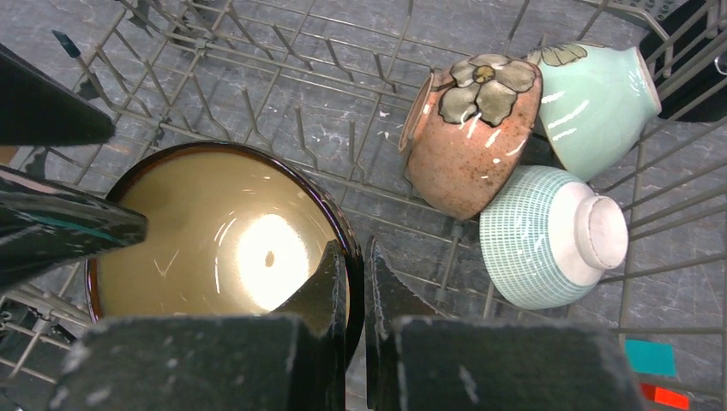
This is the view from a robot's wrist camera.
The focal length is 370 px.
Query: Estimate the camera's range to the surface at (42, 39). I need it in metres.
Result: 0.443 metres
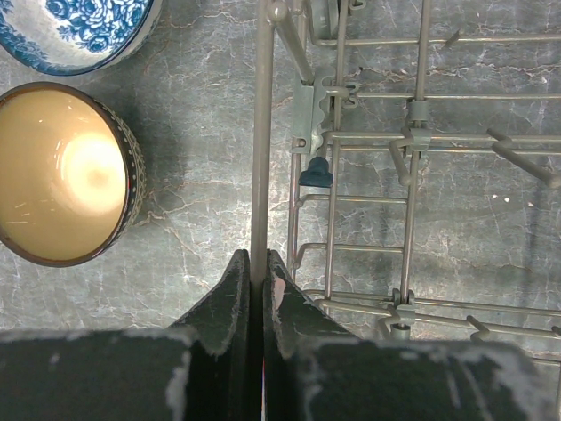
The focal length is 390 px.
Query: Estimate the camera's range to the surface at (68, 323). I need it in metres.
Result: 0.306 metres
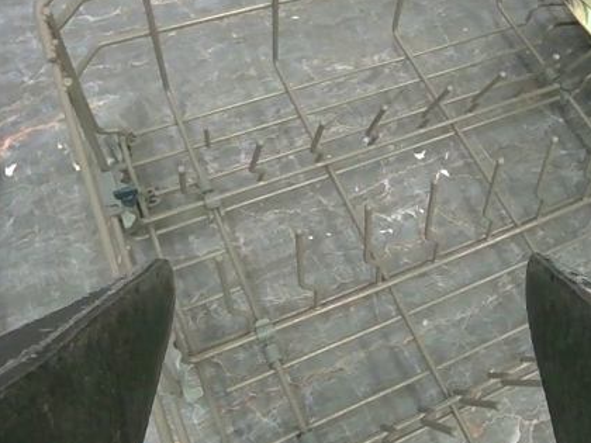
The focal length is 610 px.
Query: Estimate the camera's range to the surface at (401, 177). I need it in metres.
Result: 0.482 metres
